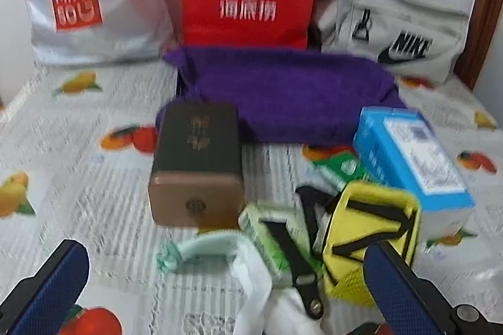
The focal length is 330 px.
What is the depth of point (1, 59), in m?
0.67
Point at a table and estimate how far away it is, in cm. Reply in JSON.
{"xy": [29, 152], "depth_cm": 35.9}
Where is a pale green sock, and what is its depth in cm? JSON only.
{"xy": [200, 251], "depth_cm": 22.1}
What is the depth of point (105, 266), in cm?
25.9
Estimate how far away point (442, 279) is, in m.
0.26
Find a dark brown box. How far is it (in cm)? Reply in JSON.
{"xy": [198, 163], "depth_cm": 27.9}
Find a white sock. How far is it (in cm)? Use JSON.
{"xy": [286, 318], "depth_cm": 21.0}
